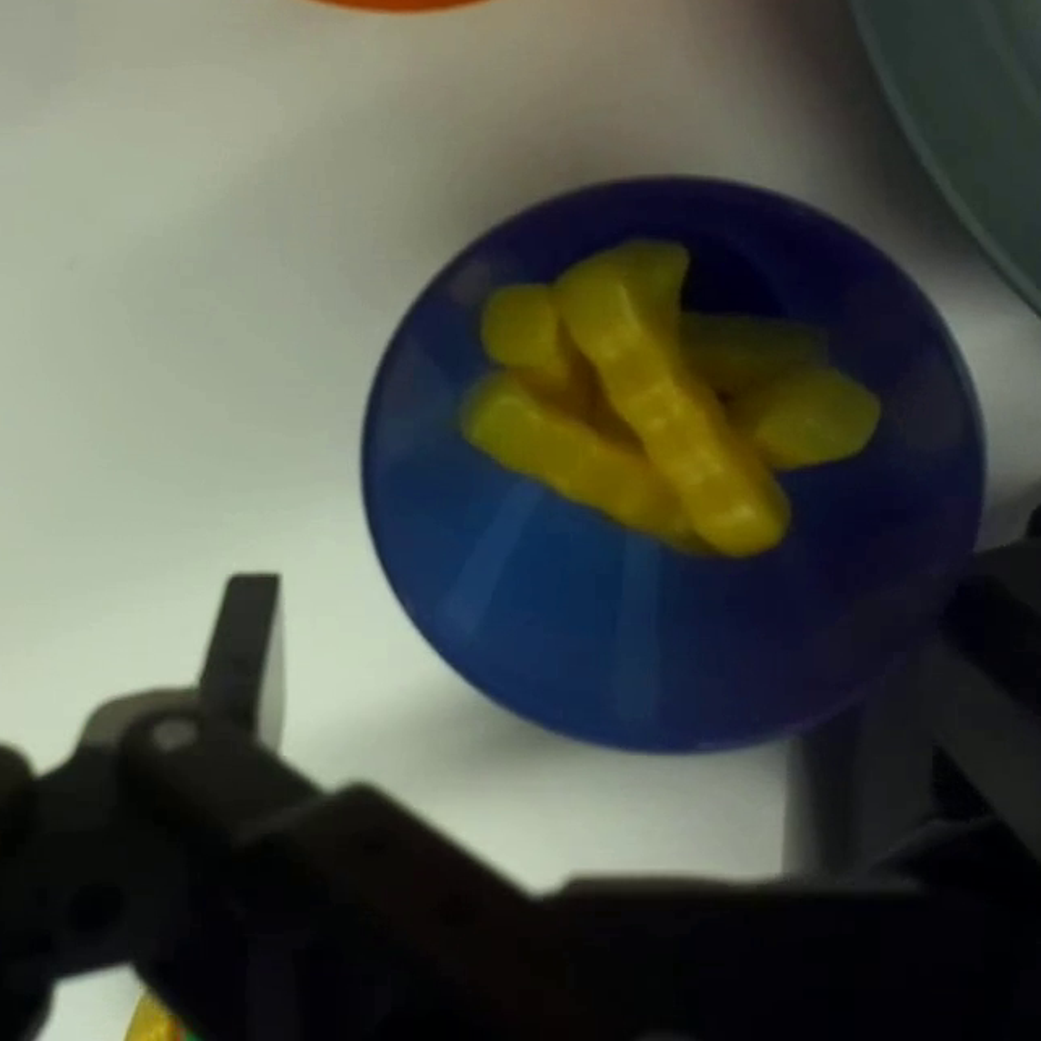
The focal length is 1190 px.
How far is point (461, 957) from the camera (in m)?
0.080
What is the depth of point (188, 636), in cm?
27.1
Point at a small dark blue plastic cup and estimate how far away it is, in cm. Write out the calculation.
Location: (654, 649)
Opposite edges: (362, 465), (983, 465)
Span in pixels = 983 - 362 = 621 px
Physical span ~ 8.0 cm
Distance = focal length * physical span / span in pixels = 1190 * 8.0 / 621 = 15.3 cm
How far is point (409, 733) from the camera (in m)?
0.266
